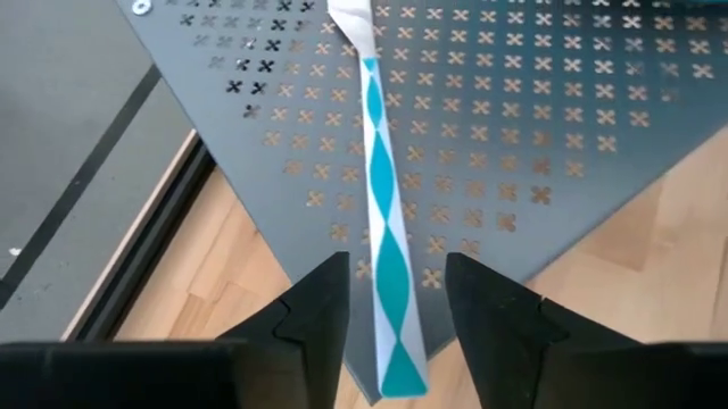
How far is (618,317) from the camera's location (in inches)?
9.69

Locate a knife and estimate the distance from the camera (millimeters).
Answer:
[375, 148], 130 millimeters

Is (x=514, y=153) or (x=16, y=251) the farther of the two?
(x=16, y=251)

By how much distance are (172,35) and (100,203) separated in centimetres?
139.5

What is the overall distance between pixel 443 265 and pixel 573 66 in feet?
0.305

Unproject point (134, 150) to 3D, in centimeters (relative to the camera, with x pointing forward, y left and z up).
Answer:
(132.2, 84.1, 20.7)

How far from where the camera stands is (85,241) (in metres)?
1.246

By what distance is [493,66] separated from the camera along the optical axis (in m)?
0.141

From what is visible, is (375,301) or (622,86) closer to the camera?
(375,301)

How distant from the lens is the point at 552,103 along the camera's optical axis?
135 millimetres

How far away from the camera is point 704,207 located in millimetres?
263

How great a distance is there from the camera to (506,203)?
12.3cm

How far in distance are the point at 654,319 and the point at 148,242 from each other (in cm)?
36.4

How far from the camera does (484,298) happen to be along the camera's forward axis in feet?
0.260

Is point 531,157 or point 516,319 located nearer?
point 516,319

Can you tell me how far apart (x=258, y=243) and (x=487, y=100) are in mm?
208

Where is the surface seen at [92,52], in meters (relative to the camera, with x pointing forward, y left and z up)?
(1.478, 1.115, 0.630)

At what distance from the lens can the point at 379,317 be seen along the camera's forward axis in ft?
0.357
